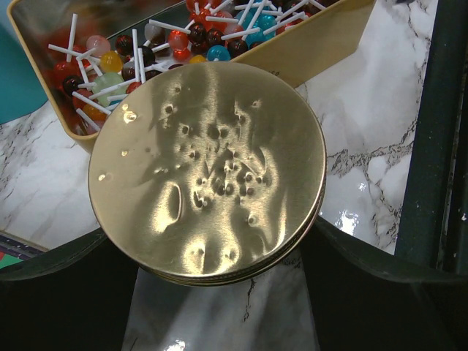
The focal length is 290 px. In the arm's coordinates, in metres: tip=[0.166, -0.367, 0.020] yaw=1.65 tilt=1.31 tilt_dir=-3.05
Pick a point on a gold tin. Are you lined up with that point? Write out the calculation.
Gold tin: at (207, 179)
Spot straight below the gripper: (223, 215)
Offset right in the image ≈ 0.000 m
Offset up in the image ≈ -0.007 m, ignoring height (the point only appears above the landing spot because of the viewpoint)
Image right, in the arm's axes = (cos(yaw), sin(yaw)) = (cos(1.65), sin(1.65)) = (-0.079, 0.997)
Image up, in the arm's axes = (-sin(yaw), cos(yaw)) = (-0.997, -0.079)
Move = offset right × image right + offset up × image up = 0.000 × (-0.079, 0.997) + (-0.007) × (-0.997, -0.079) = (0.007, 0.001) m
New position = tip + move = (0.166, -0.367) + (0.007, 0.001) = (0.173, -0.366) m
Length of the move = √(0.007² + 0.001²) = 0.007 m
Lined up (within 0.02 m)? 0.007 < 0.02, so yes
